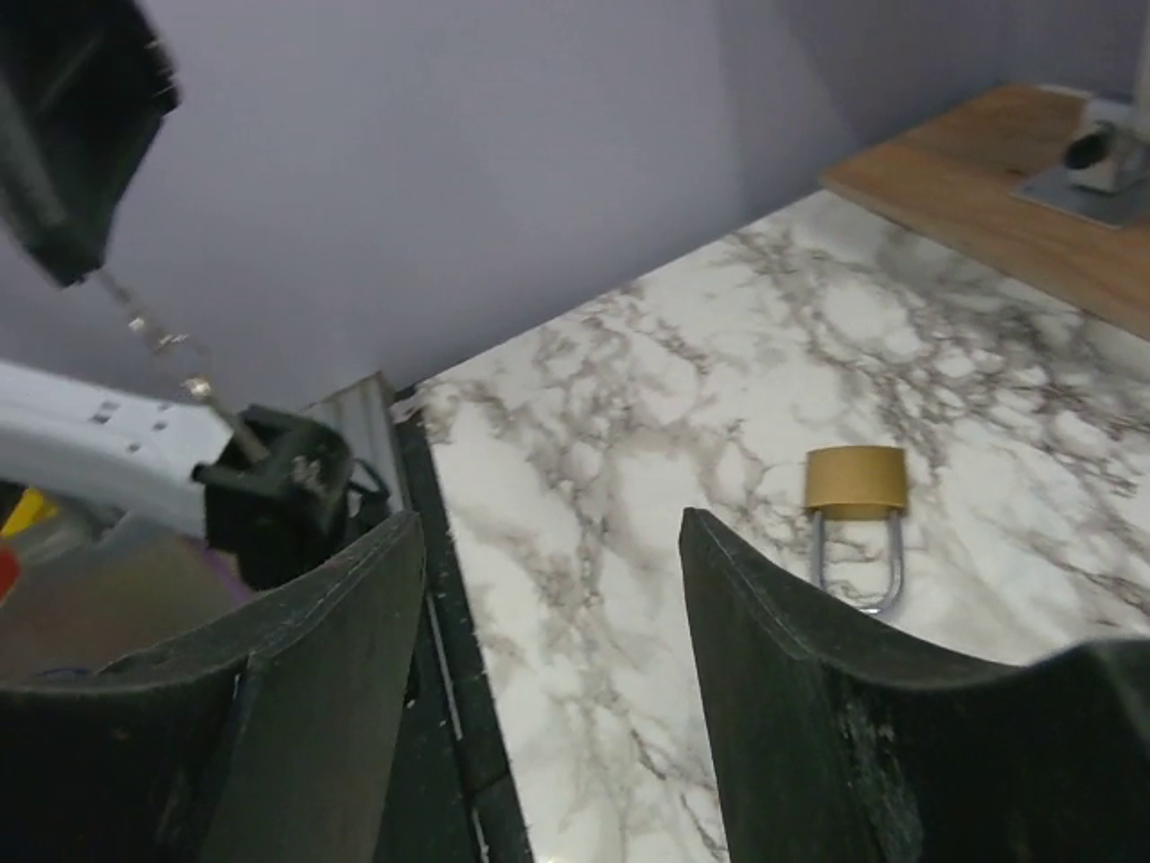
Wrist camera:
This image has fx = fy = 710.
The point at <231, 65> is 29 centimeters above the table.
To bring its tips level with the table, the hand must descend 24 centimeters.
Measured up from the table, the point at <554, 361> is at 0 centimeters.
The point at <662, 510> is 0 centimeters above the table.
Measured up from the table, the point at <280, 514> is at 12 centimeters.
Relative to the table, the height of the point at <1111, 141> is 6 centimeters.
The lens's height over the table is 34 centimeters.
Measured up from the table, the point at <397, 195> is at 15 centimeters.
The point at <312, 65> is 27 centimeters above the table.
